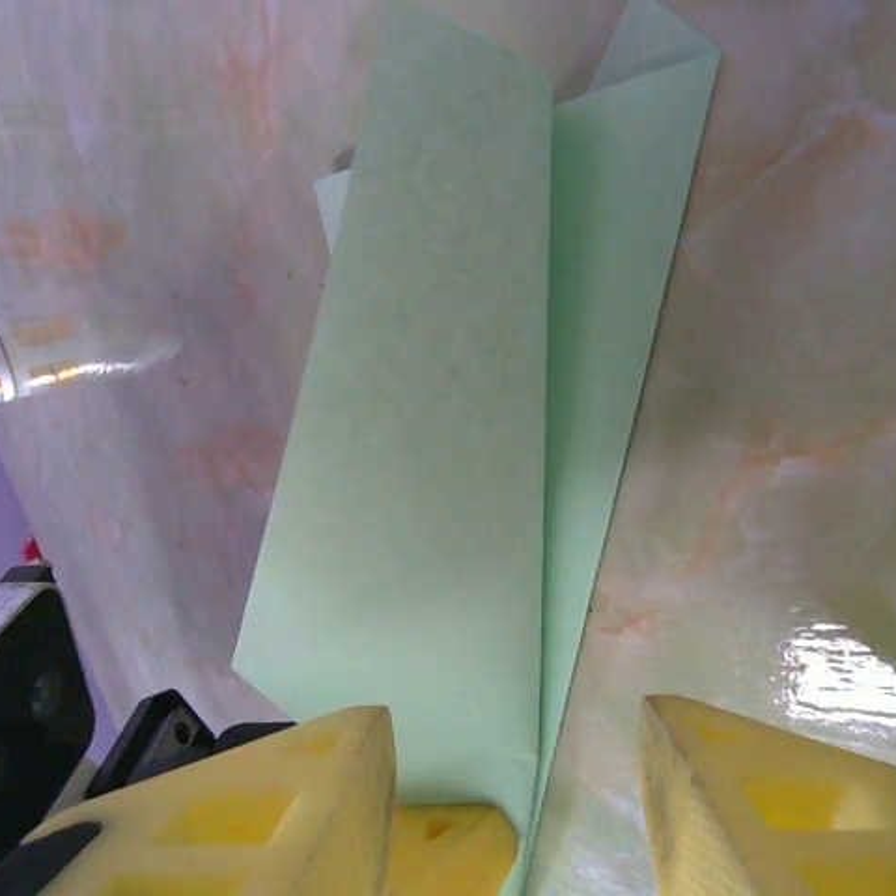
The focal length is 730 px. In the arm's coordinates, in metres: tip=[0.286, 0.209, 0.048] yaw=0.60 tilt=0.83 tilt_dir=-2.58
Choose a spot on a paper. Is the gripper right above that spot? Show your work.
Paper: pixel (628, 139)
Where the gripper would land: (679, 615)
Error right in the image ≈ -0.012 m
Error up in the image ≈ 0.070 m
Image right, in the arm's axes = (cos(yaw), sin(yaw)) = (cos(0.60), sin(0.60)) = (0.825, 0.565)
Image up, in the arm's axes = (-sin(yaw), cos(yaw)) = (-0.565, 0.825)
Move = error right × image right + error up × image up = -0.012 × (0.825, 0.565) + 0.070 × (-0.565, 0.825) = (-0.049, 0.051) m
Target = tip + move = (0.286, 0.209) + (-0.049, 0.051) = (0.237, 0.260) m
Length of the move = √((-0.049)² + 0.051²) = 0.071 m
Lined up (within 0.02 m)? 0.071 ≥ 0.02, so no
